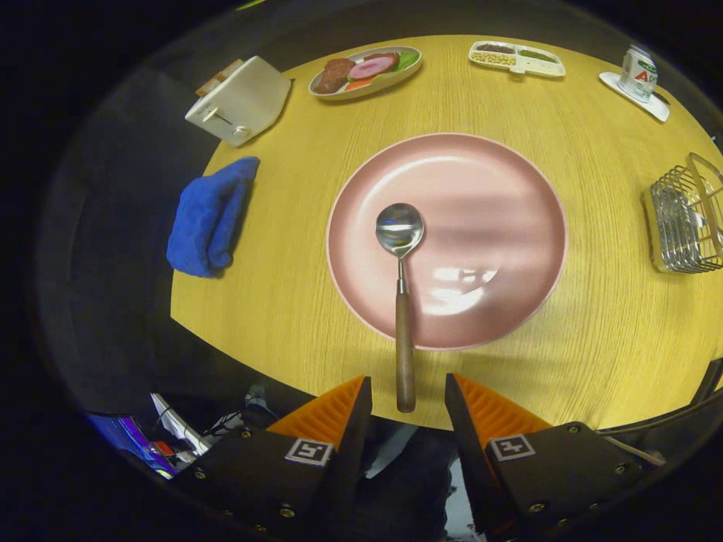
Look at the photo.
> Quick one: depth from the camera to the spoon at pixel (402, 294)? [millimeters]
about 195 millimeters
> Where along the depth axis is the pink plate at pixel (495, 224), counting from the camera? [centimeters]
about 18.9 centimeters
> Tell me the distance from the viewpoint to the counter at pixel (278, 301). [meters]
about 0.282 meters
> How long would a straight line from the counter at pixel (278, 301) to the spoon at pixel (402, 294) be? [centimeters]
about 15.6 centimeters
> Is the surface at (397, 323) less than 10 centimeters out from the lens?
no
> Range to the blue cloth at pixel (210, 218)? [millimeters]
about 290 millimeters
